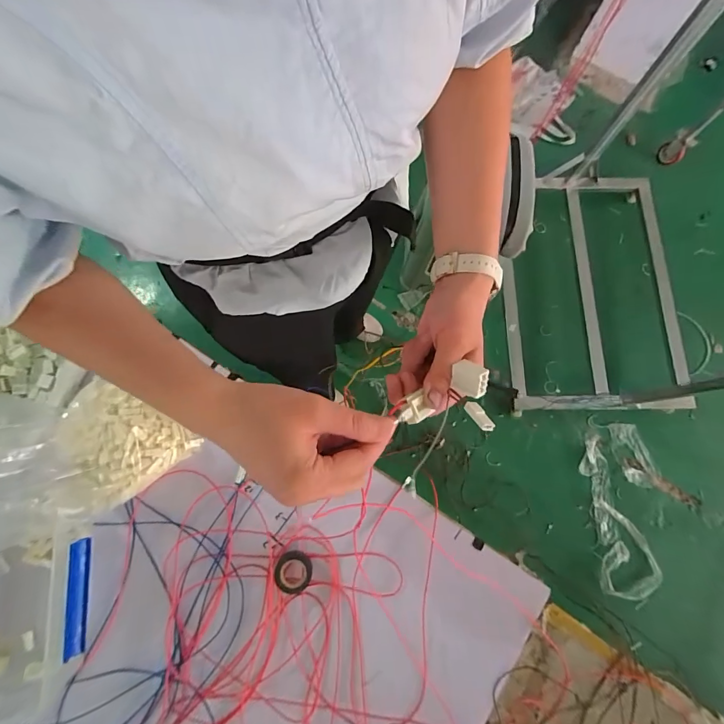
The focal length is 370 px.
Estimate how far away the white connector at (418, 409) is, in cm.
27.8
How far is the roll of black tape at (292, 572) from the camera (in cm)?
54.1
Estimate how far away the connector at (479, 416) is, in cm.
26.8
